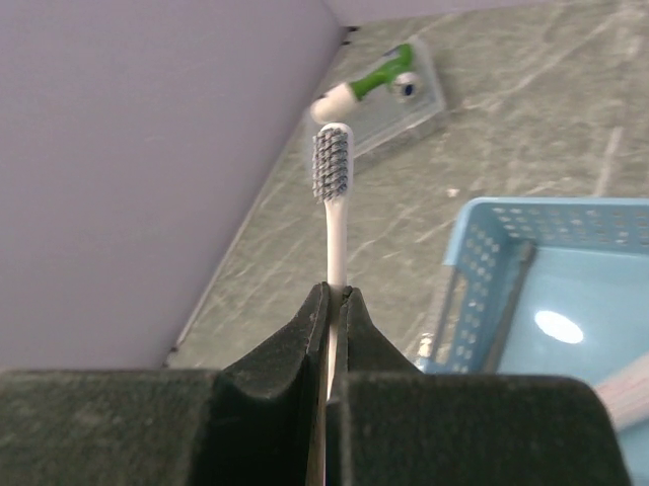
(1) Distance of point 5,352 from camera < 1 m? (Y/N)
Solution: Y
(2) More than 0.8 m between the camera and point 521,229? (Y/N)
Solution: N
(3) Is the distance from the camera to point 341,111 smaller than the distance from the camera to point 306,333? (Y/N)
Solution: N
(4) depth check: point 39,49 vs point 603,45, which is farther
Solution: Point 39,49
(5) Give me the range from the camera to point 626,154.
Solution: 0.387 m
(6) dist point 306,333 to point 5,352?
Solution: 0.672 m
